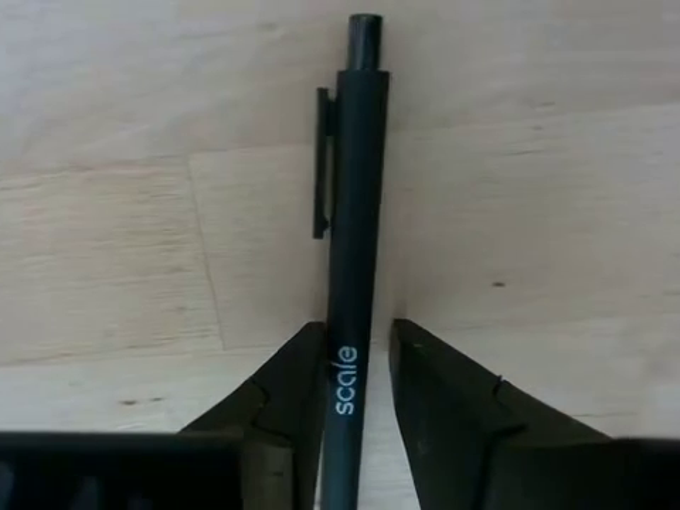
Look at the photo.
[request] Along the viewing direction, how far away is pixel (x=404, y=276)?
[reply] 10.7 centimeters.
[request] Measure how far pixel (x=604, y=190) and pixel (x=404, y=276) are from each other.
[reply] 4.6 centimeters.
[request] Judging from the image, how far is pixel (x=288, y=88) from pixel (x=162, y=138)?
[reply] 2.9 centimeters.
